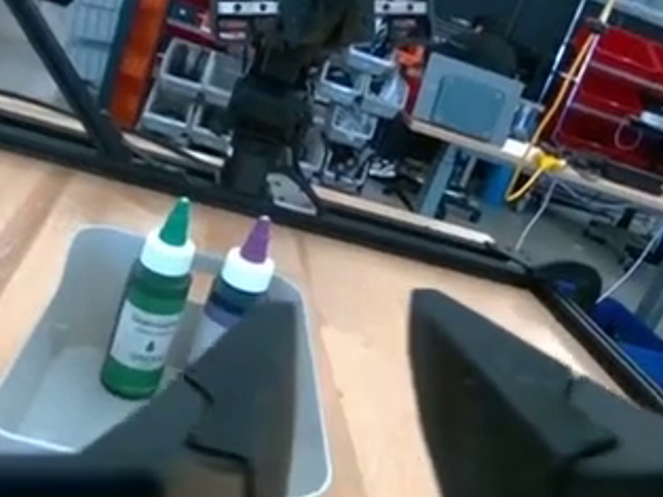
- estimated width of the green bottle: 1.3 inches
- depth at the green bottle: 14.4 inches
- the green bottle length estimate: 4.7 inches
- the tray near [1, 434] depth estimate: 9.0 inches
